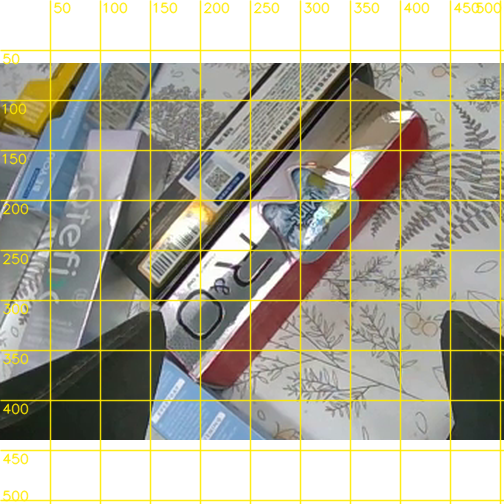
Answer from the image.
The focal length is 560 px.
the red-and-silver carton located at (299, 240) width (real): 58 millimetres
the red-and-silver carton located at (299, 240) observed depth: 297 millimetres
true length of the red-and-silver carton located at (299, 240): 185 millimetres
